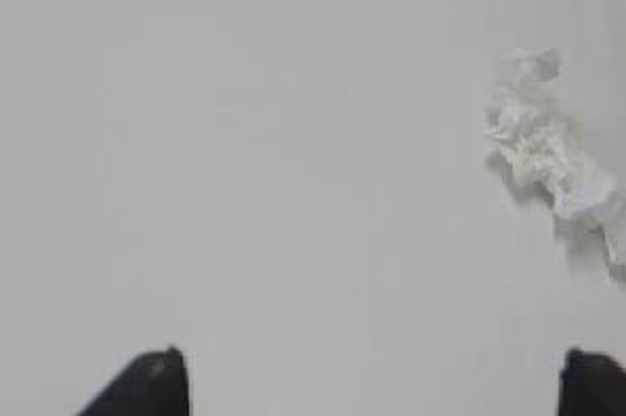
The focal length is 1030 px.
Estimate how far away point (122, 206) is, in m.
0.400
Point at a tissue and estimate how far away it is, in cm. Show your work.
Location: (532, 131)
Endpoints: (517, 186), (587, 153)
Size in pixels = sqrt((587 - 517)^2 + (186 - 153)^2) = 77 px
Physical size ≈ 2.9 cm
Distance from the camera = focal length * physical size / size in pixels = 1030 * 2.9 / 77 = 38.8 cm
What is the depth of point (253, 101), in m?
0.434
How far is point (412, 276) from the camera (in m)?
0.376
